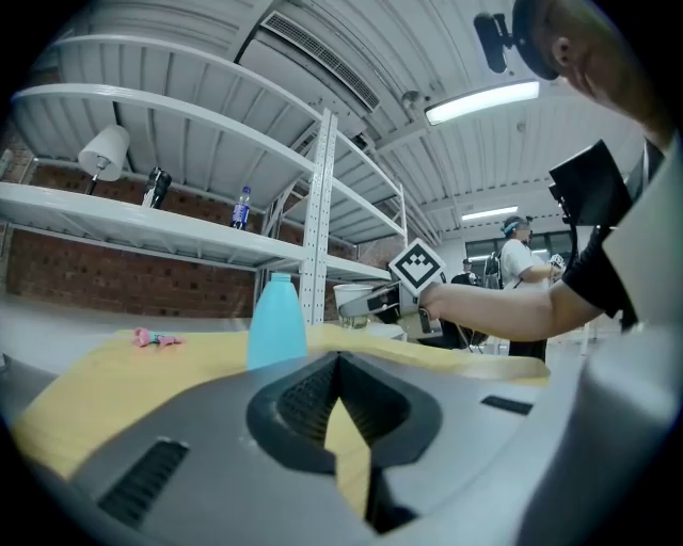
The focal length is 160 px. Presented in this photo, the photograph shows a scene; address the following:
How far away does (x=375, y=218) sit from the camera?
1.146 metres

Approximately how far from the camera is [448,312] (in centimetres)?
23.2

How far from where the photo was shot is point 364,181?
1.319 meters

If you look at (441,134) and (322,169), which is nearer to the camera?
(322,169)

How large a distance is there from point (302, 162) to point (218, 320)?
97.4 centimetres

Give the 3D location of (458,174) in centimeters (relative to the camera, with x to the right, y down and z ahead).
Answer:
(201.9, -169.8, 216.2)

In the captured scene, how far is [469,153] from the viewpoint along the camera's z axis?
1677mm

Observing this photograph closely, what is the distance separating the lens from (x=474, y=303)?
0.205m

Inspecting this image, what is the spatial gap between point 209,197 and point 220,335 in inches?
40.22

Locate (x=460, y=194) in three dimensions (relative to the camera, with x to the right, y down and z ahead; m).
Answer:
(2.441, -1.601, 2.668)

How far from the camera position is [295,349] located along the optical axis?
188 millimetres

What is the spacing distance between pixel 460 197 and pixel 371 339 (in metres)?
3.677

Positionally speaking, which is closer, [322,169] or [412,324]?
[412,324]

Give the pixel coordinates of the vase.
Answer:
[275,321]

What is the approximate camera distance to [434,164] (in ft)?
6.815

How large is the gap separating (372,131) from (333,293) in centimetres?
209.4

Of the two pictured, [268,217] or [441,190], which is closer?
[268,217]

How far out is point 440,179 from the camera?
238.9 centimetres
